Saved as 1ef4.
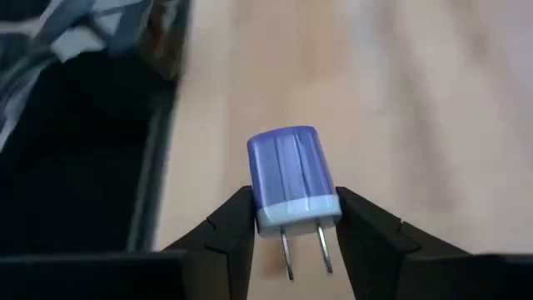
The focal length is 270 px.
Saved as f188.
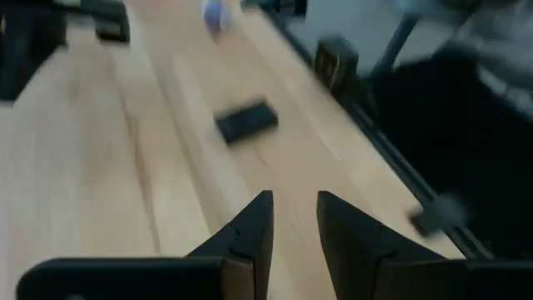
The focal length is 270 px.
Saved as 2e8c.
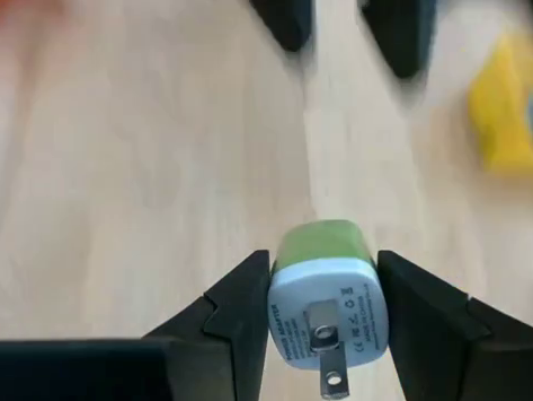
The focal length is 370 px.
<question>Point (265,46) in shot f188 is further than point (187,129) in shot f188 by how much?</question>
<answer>approx. 0.082 m</answer>
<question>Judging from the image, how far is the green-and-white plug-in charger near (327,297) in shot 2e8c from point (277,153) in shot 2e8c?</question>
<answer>approx. 0.188 m</answer>
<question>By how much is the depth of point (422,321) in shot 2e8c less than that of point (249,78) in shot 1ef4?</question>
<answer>0.154 m</answer>
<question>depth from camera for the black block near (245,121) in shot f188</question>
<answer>approx. 0.284 m</answer>
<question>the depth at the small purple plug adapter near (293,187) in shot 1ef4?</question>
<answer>approx. 0.087 m</answer>
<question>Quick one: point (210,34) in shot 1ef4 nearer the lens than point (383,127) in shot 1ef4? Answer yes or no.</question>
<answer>no</answer>
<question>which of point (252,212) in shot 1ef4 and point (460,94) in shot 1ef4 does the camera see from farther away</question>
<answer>point (460,94) in shot 1ef4</answer>
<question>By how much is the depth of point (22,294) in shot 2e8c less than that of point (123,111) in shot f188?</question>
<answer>0.115 m</answer>
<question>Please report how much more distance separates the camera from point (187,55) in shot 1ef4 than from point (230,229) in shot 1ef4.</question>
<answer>approx. 0.186 m</answer>
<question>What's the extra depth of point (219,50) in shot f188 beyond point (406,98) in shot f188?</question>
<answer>approx. 0.053 m</answer>
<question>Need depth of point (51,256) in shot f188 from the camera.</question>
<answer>approx. 0.221 m</answer>
